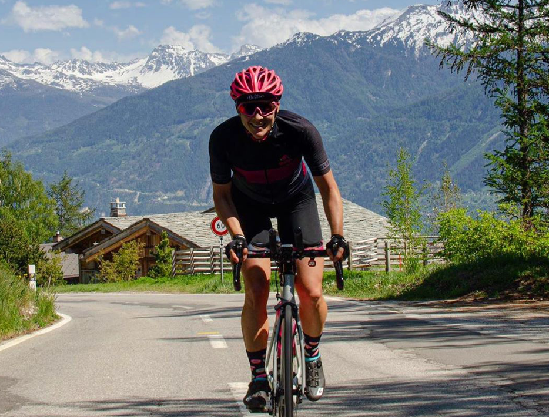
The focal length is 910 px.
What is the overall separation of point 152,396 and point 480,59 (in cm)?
1626

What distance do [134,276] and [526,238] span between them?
34399 mm

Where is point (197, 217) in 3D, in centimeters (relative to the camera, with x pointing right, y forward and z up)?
(-511, 6053, -57)

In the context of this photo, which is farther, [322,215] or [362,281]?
[322,215]

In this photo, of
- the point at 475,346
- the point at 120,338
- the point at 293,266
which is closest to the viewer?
the point at 293,266

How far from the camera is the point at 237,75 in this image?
5574 millimetres

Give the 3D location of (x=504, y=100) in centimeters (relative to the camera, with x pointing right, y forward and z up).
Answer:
(461, 1819, 217)

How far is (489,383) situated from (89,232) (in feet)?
184

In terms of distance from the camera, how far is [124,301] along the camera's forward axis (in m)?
27.4

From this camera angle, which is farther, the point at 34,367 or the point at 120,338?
the point at 120,338

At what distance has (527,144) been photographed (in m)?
16.3

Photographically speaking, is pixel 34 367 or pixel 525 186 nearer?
pixel 34 367

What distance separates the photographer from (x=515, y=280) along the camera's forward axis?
652 inches

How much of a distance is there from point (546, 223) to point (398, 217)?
1833cm

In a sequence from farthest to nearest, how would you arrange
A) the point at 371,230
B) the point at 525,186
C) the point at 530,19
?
the point at 371,230 > the point at 530,19 > the point at 525,186

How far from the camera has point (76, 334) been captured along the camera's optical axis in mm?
13391

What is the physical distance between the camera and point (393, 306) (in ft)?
53.0

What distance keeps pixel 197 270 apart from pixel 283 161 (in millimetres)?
40147

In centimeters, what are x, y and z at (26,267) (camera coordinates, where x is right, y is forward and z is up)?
(-1406, 5144, -335)

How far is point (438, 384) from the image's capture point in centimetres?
688

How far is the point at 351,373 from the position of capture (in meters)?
7.71

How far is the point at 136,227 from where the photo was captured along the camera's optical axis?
175 ft

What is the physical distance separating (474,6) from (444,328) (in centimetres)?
1381
